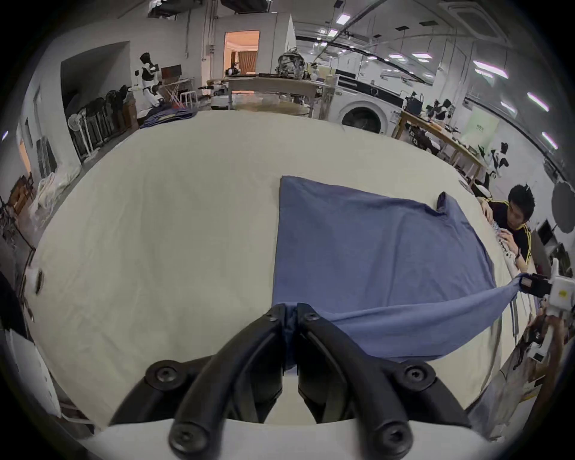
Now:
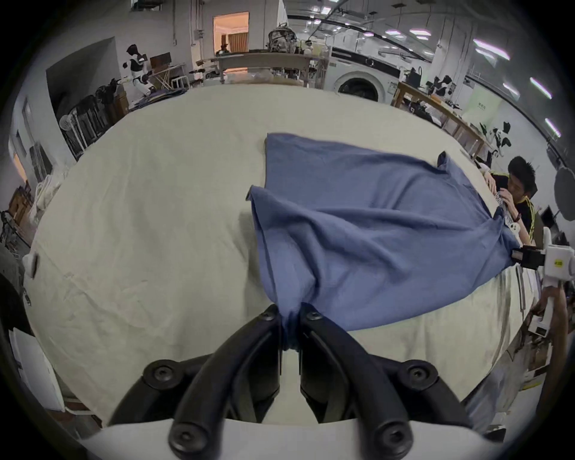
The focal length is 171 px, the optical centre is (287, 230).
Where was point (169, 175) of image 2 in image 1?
[183, 219]
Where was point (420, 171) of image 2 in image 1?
[420, 215]
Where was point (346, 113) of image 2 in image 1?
[352, 152]
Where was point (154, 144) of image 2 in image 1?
[165, 176]
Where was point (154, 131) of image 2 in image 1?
[164, 159]
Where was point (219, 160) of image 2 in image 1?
[233, 208]
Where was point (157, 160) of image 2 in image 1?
[170, 198]
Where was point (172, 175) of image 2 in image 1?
[187, 220]
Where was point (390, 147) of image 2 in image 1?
[393, 192]
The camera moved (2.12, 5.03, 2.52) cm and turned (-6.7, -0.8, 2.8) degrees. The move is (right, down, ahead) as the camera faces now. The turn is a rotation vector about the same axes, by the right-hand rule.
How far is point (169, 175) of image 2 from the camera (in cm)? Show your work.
In image 1: (183, 219)
Lens distortion: too large to triangulate
Estimated depth: about 22.7 cm
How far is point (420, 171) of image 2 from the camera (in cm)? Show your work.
In image 1: (420, 215)
Lens distortion: too large to triangulate
Estimated depth: about 29.8 cm
